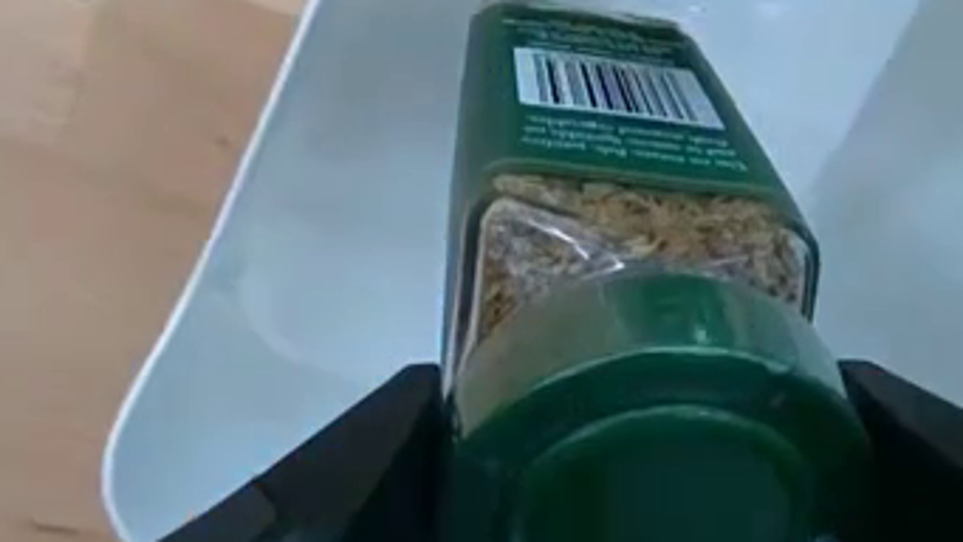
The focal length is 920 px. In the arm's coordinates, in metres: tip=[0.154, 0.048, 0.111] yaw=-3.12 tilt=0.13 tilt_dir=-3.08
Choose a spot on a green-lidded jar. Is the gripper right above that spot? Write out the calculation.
Green-lidded jar: at (628, 280)
Going straight down, the gripper lands at: (653, 400)
Offset right in the image ≈ -0.005 m
Offset up in the image ≈ 0.019 m
Image right, in the arm's axes = (cos(yaw), sin(yaw)) = (cos(-3.12), sin(-3.12)) = (-1.000, -0.022)
Image up, in the arm's axes = (-sin(yaw), cos(yaw)) = (0.022, -1.000)
Move = offset right × image right + offset up × image up = -0.005 × (-1.000, -0.022) + 0.019 × (0.022, -1.000) = (0.005, -0.019) m
Goal = tip + move = (0.154, 0.048) + (0.005, -0.019) = (0.159, 0.029) m
Length of the move = √(0.005² + (-0.019)²) = 0.01965 m
Lined up (within 0.02 m)? 0.01965 < 0.02, so yes
